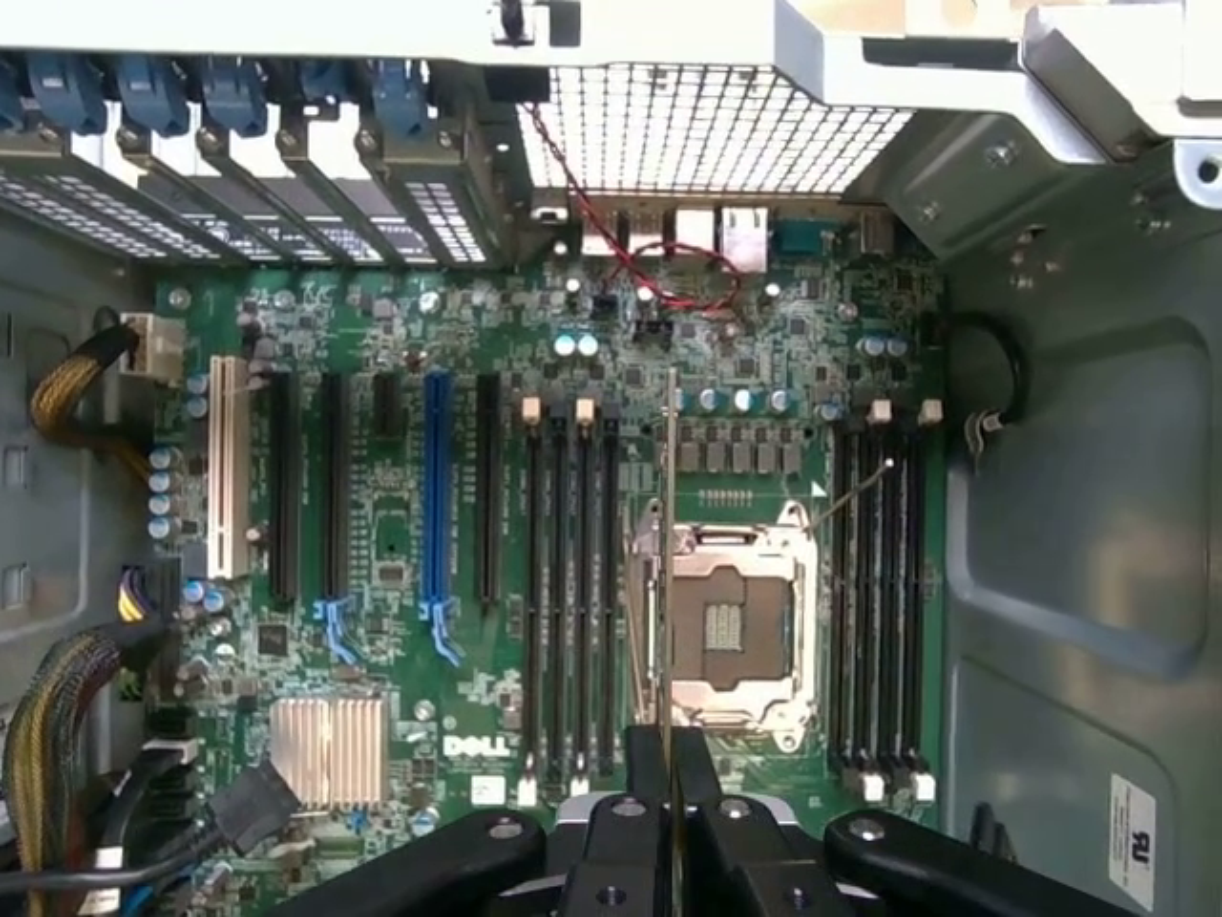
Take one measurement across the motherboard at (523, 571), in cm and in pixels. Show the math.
True span ≈ 31.0 cm
Opposite edges: (179, 596), (939, 541)
Span in pixels = √((939 − 179)² + (596 − 541)²) = 762 px
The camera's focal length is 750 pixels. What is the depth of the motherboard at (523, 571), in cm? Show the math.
Depth = focal length × true span ÷ span in pixels = 750 × 31.0 ÷ 762 = 30.5 cm
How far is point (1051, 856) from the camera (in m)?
0.237
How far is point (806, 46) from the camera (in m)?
0.167
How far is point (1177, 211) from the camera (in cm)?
17.3
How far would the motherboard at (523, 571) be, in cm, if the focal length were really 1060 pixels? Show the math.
Depth = focal length × true span ÷ span in pixels = 1060 × 31.0 ÷ 762 = 43.1 cm
